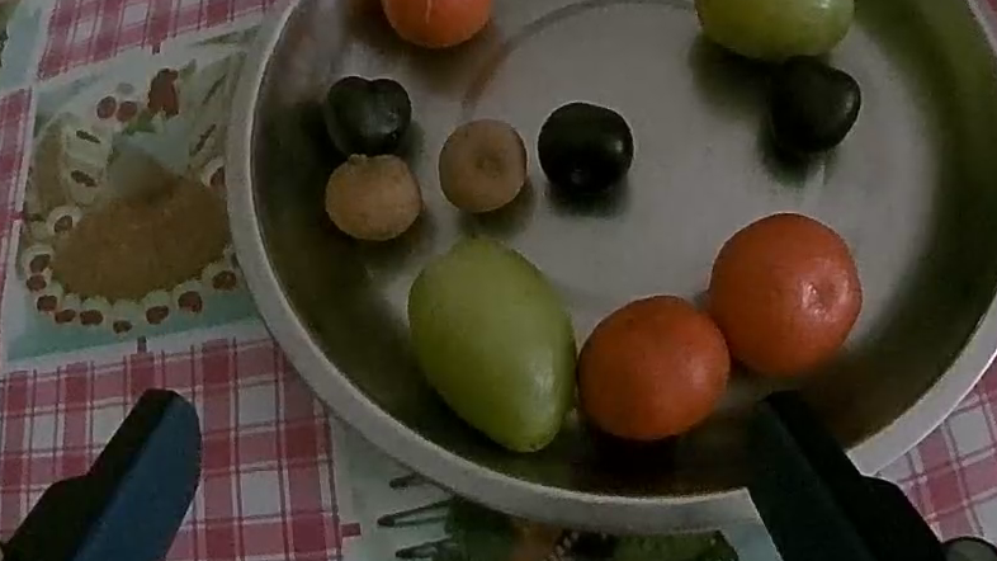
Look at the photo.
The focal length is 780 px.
width of the green mango at pixel (x=495, y=340) - 4.9 centimeters
